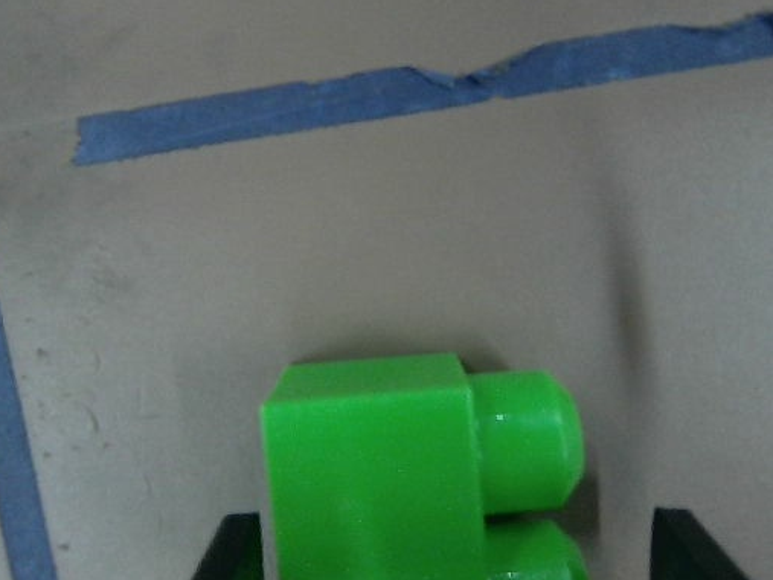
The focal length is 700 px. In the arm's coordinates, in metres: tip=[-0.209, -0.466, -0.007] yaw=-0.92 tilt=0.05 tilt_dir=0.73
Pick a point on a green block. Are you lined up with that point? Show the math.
Green block: at (392, 454)
Going straight down, the gripper lands at: (454, 538)
Error right in the picture ≈ -0.013 m
Error up in the picture ≈ 0.029 m
Picture right, in the arm's axes = (cos(yaw), sin(yaw)) = (cos(-0.92), sin(-0.92)) = (0.606, -0.796)
Picture up, in the arm's axes = (-sin(yaw), cos(yaw)) = (0.796, 0.606)
Move = error right × picture right + error up × picture up = -0.013 × (0.606, -0.796) + 0.029 × (0.796, 0.606) = (0.015, 0.028) m
Target = tip + move = (-0.209, -0.466) + (0.015, 0.028) = (-0.194, -0.438) m
Length of the move = √(0.015² + 0.028²) = 0.032 m
Lined up (within 0.02 m)? 0.032 ≥ 0.02, so no
